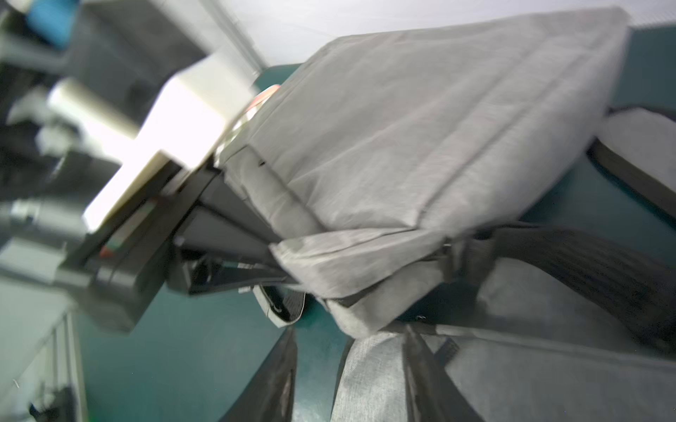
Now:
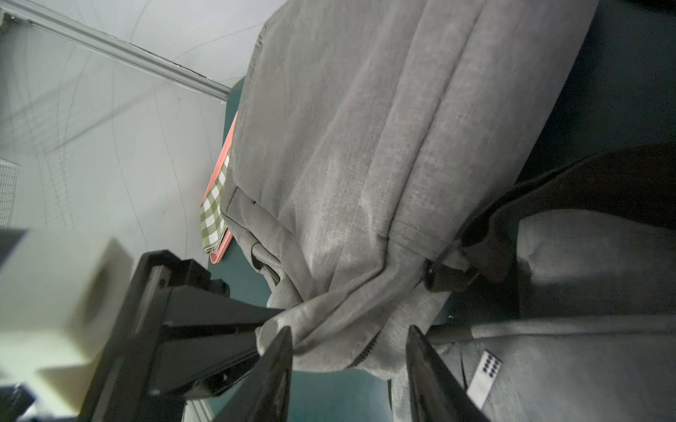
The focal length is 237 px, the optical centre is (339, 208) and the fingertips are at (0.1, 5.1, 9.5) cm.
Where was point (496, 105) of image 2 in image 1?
[522, 163]
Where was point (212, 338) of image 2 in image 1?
[236, 229]
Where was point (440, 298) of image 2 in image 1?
[426, 287]
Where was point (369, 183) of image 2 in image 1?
[417, 173]
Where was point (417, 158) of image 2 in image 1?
[462, 170]
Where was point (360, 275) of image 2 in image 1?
[391, 228]
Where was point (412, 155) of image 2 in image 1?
[460, 166]
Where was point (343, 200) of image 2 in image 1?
[384, 181]
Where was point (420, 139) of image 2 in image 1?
[468, 159]
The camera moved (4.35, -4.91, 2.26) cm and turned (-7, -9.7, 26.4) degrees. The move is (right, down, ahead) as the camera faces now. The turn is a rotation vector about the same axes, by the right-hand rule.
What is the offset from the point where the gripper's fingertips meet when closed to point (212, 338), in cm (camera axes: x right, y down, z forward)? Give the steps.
In image 1: (236, 229)
Lens distortion: small
Without the rotation = (236, 229) rotated by (7, 9.7, -26.4) degrees = (293, 233)
Disparity in y = 233 - 338 = -105 px
Pixels from centre = 233 - 208 = 25 px
Depth = (focal length · move down - pixels from centre · move ahead) / disparity = (237 · (-4.91) - 25 · 2.26) / (-105) = (-1163.67 - 56.5) / (-105) = -1220.17 / (-105) = 11.6 cm
Right of the camera ≈ -6.2 cm
Down from the camera ≈ 5.9 cm
From the fingertips = (right, down, depth) - fingertips = (-6.2, 5.9, 11.6) - (0.1, 5.1, 9.5) = (-6.3, 0.8, 2.1) cm
If I closed now, would that point be between the fingertips? no
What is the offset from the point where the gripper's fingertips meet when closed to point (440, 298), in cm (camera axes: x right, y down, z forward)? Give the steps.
In image 1: (426, 287)
Lens distortion: small
Without the rotation = (426, 287) rotated by (7, 9.7, -26.4) degrees = (493, 204)
Disparity in y = 204 - 298 = -94 px
Pixels from centre = 204 - 208 = -4 px
Depth = (focal length · move down - pixels from centre · move ahead) / disparity = (237 · (-4.91) - (-4) · 2.26) / (-94) = (-1163.67 - (-9.04)) / (-94) = -1154.63 / (-94) = 12.3 cm
Right of the camera ≈ 5.2 cm
Down from the camera ≈ 4.3 cm
From the fingertips = (right, down, depth) - fingertips = (5.2, 4.3, 12.3) - (0.1, 5.1, 9.5) = (5.1, -0.8, 2.8) cm
If I closed now, would that point be between the fingertips? no
